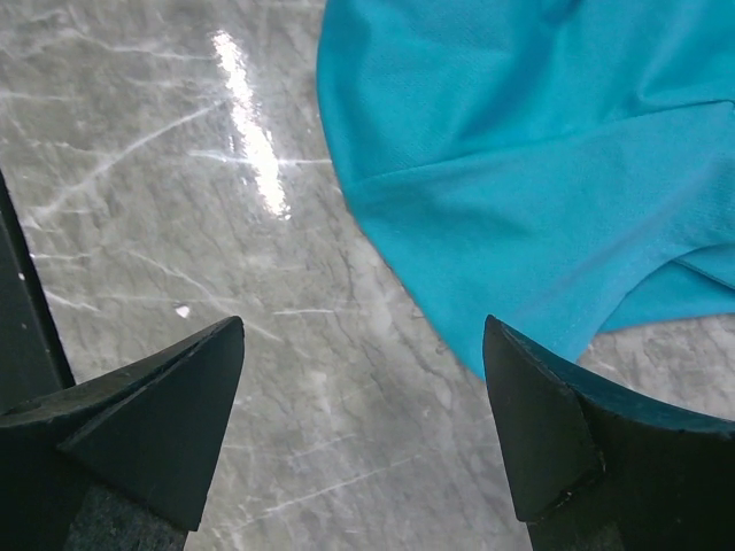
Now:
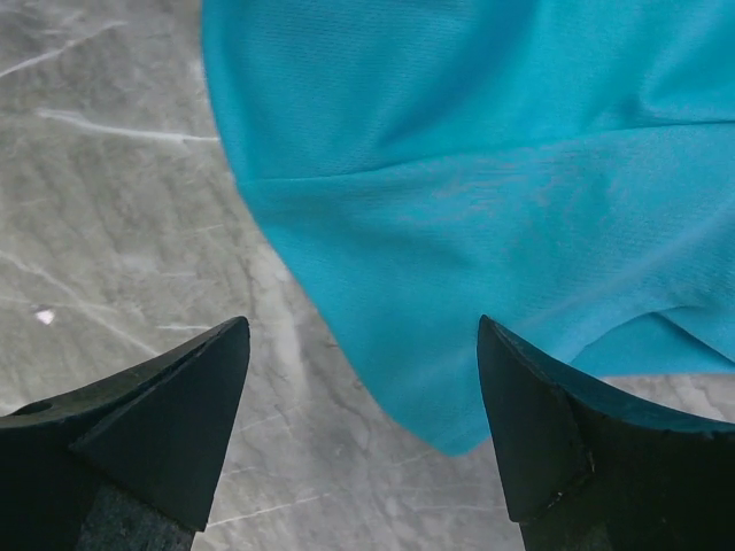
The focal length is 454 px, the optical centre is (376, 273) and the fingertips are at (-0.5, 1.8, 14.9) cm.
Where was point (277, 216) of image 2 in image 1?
[375, 207]
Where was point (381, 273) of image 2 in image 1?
[455, 249]
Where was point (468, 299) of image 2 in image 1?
[527, 261]
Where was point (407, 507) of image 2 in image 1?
[489, 463]
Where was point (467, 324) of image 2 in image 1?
[529, 283]
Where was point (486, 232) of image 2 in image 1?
[536, 203]
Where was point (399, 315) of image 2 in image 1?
[472, 281]
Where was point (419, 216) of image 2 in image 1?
[485, 195]
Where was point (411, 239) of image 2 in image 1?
[480, 215]
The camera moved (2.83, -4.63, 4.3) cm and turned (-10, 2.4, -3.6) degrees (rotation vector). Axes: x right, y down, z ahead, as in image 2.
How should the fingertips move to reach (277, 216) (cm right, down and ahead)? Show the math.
Same point in image 1: (375, 207)
Lens distortion: small
Without the rotation = (375, 207) rotated by (10, -2.4, 3.6) degrees = (362, 123)
Shift in y = 123 − 216 = -93 px
Pixels from centre = 123 − 273 = -150 px
Depth = (focal length × move down − pixels from centre × move ahead) / shift = (454 × (-4.63) − (-150) × 4.3) / (-93) = (-2102.02 − (-645)) / (-93) = -1457.02 / (-93) = 15.7 cm
Right of the camera = (x − centre x) × depth / focal length = (277 − 376) × 15.7 / 454 = -3.4 cm
Down from the camera = (y − centre y) × depth / focal length = (216 − 273) × 15.7 / 454 = -2.0 cm
Offset = (right, down, depth) − fingertips = (-3.4, -2.0, 15.7) − (-0.5, 1.8, 14.9) = (-2.9, -3.8, 0.8) cm
If I closed now, would that point be between the fingertips? no
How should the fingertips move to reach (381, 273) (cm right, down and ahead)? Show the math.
Same point in image 1: (455, 249)
Lens distortion: small
Without the rotation = (455, 249) rotated by (10, -2.4, 3.6) degrees = (441, 173)
Shift in y = 173 − 273 = -100 px
Pixels from centre = 173 − 273 = -100 px
Depth = (focal length × move down − pixels from centre × move ahead) / shift = (454 × (-4.63) − (-100) × 4.3) / (-100) = (-2102.02 − (-430)) / (-100) = -1672.02 / (-100) = 16.7 cm
Right of the camera = (x − centre x) × depth / focal length = (381 − 376) × 16.7 / 454 = 0.2 cm
Down from the camera = (y − centre y) × depth / focal length = (273 − 273) × 16.7 / 454 = 0.0 cm
Offset = (right, down, depth) − fingertips = (0.2, 0.0, 16.7) − (-0.5, 1.8, 14.9) = (0.7, -1.8, 1.8) cm
If I closed now, would that point be between the fingertips? no
